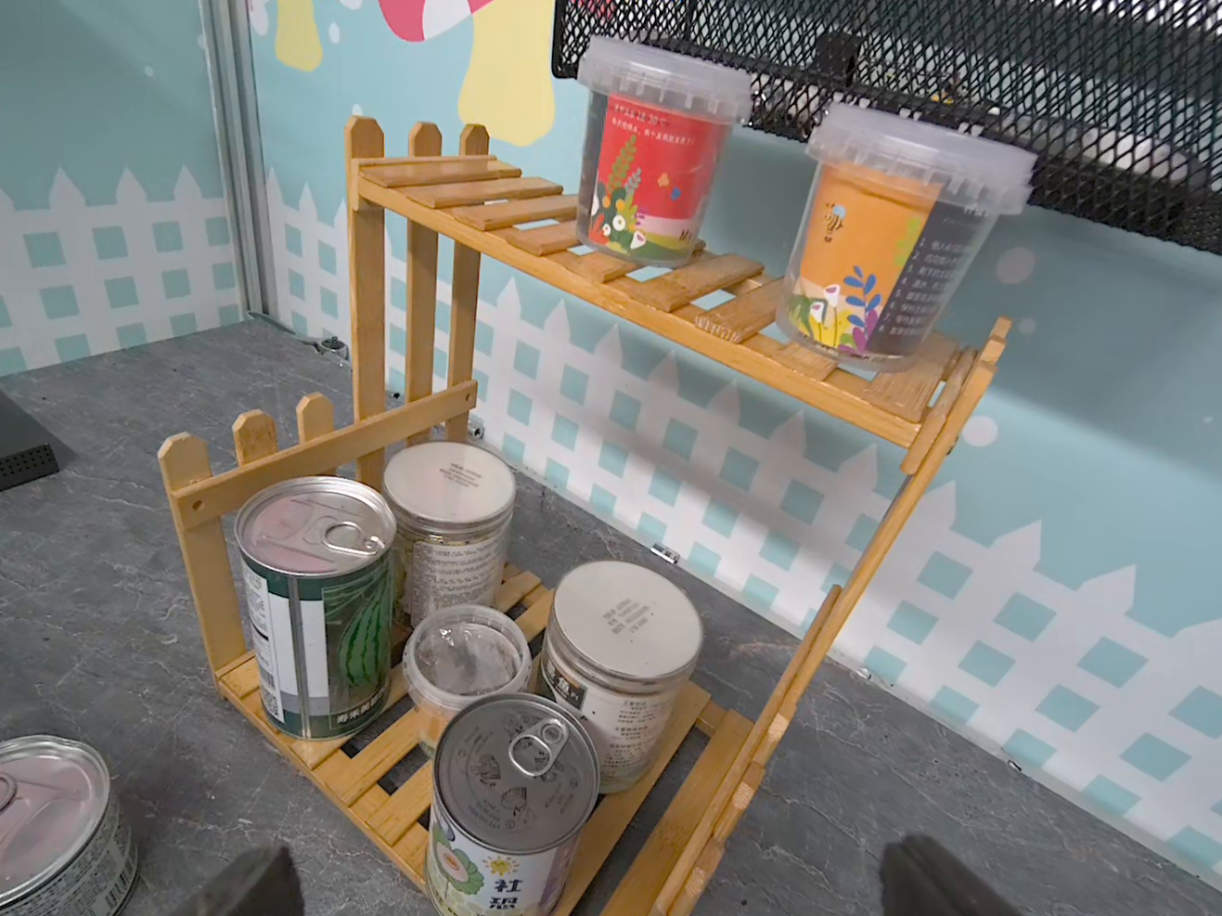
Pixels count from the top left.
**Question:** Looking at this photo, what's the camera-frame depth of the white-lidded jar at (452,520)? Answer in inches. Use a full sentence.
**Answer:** From the lens, the white-lidded jar at (452,520) is about 15in away.

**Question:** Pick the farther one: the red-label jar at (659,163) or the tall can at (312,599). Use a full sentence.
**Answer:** Depth comparison of the red-label jar at (659,163) and the tall can at (312,599): the farther is the tall can.

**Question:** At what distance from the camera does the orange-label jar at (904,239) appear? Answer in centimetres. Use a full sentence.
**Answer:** From the lens, the orange-label jar at (904,239) is about 19cm away.

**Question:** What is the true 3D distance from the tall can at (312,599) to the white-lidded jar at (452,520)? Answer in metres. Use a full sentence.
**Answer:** The real-world distance between the tall can at (312,599) and the white-lidded jar at (452,520) is approximately 0.10m.

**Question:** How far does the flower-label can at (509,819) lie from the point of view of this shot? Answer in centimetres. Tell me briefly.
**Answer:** The flower-label can at (509,819) sits 26cm from the camera.

